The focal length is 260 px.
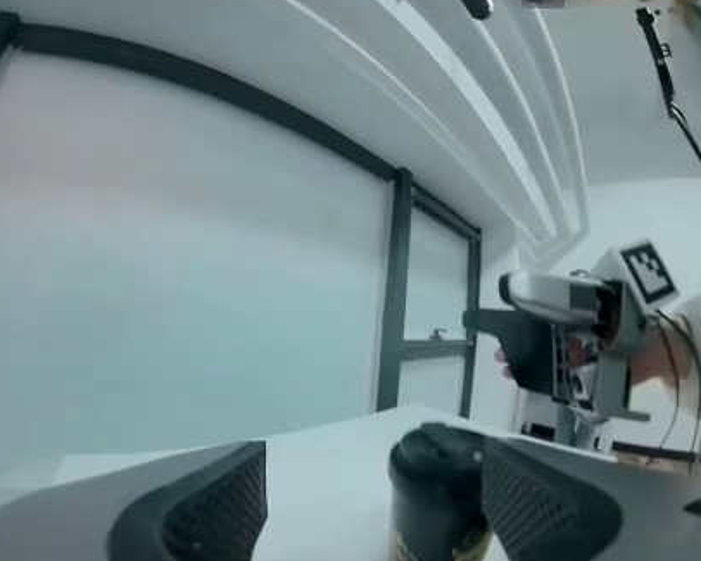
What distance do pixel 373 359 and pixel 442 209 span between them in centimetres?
96.9

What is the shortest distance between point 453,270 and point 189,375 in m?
1.547

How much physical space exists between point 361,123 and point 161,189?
748mm

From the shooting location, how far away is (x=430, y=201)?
1418 millimetres

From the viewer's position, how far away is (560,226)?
196.2 cm

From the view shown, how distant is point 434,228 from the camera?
4.976 ft

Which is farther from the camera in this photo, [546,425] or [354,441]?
[546,425]

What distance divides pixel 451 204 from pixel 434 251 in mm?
331

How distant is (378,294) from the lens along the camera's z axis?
48.07 inches

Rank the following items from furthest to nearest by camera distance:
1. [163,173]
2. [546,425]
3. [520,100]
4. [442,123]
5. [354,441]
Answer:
1. [546,425]
2. [442,123]
3. [520,100]
4. [163,173]
5. [354,441]

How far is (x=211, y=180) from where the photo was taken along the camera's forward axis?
78.2cm

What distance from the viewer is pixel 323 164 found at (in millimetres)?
1069

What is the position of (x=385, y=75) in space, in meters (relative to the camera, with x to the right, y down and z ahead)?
(0.110, -0.731, 0.809)

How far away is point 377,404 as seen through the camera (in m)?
1.107

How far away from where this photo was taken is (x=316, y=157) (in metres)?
1.050

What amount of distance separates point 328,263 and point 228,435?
2.401 feet

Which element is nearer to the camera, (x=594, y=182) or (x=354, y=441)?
(x=354, y=441)

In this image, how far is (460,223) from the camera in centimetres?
162.7

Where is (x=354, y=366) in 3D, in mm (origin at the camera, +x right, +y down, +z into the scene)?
(16, 376, 1093)

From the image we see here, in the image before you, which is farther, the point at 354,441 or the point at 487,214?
the point at 487,214

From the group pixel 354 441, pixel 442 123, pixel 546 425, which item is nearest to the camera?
pixel 354 441

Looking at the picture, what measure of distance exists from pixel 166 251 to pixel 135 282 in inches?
4.86

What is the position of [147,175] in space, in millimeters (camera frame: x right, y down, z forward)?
(-593, -319, 656)
